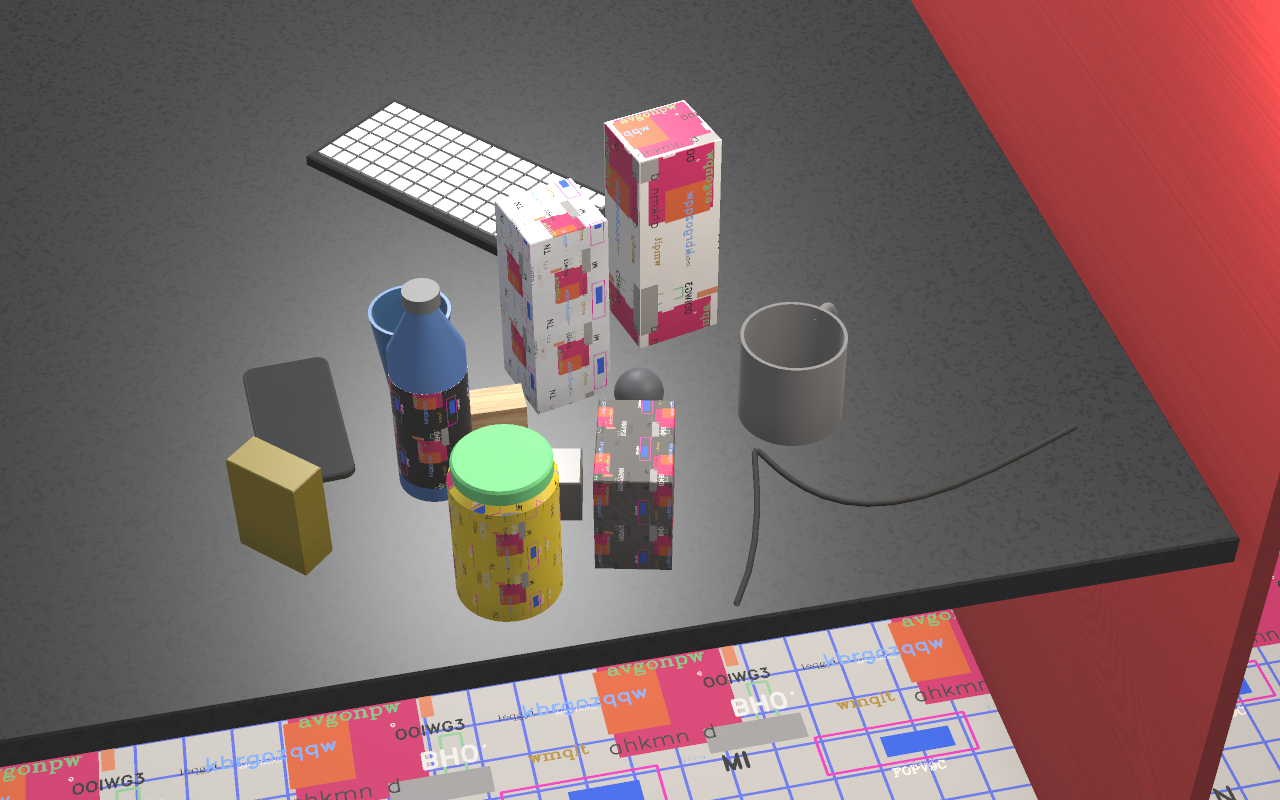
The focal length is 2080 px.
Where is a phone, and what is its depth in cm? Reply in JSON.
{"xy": [300, 414], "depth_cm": 178.9}
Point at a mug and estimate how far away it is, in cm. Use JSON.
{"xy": [792, 392], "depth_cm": 173.0}
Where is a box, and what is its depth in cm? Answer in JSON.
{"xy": [662, 221], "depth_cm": 178.4}
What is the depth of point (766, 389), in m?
1.736
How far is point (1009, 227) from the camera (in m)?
2.001
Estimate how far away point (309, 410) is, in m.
1.793
